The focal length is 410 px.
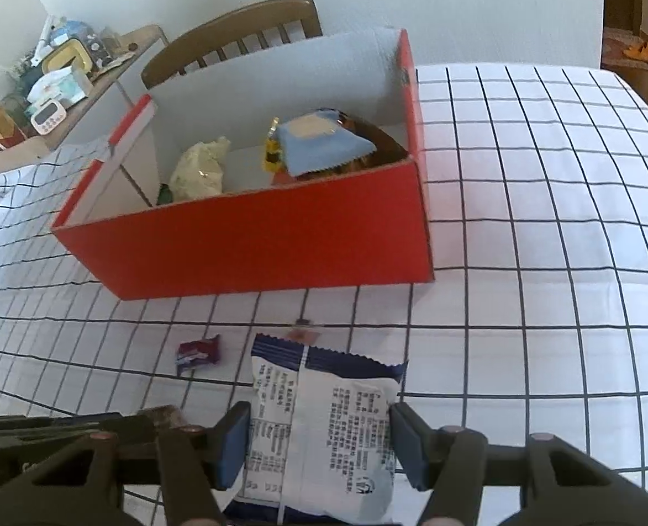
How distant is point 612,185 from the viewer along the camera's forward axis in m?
0.29

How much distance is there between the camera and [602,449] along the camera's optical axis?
179 mm

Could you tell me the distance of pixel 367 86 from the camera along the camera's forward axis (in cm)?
37.9

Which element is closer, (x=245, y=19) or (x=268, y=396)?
(x=268, y=396)

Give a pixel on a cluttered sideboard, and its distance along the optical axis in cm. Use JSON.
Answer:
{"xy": [62, 83], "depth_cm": 76.5}

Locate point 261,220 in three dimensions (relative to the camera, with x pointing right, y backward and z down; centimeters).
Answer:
(-3.7, -24.1, -2.5)

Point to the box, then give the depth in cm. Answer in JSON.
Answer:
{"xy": [277, 238], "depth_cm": 25.6}

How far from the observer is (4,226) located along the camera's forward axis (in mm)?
596

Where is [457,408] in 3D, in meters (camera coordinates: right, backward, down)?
(0.079, -0.222, 0.084)

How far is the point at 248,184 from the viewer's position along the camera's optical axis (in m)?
0.41

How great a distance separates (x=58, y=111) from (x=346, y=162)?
823mm

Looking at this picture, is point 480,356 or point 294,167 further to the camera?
point 294,167

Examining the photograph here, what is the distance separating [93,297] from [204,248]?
0.631ft

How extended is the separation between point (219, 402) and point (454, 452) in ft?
0.72

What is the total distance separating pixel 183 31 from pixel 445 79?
97.5 centimetres

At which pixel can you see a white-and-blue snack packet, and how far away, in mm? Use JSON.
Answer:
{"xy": [324, 436], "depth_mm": 127}

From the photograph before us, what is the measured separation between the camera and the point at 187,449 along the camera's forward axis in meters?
0.08

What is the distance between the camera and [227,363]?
285 millimetres

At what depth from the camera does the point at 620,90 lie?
1.232 ft

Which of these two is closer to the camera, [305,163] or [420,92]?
[305,163]
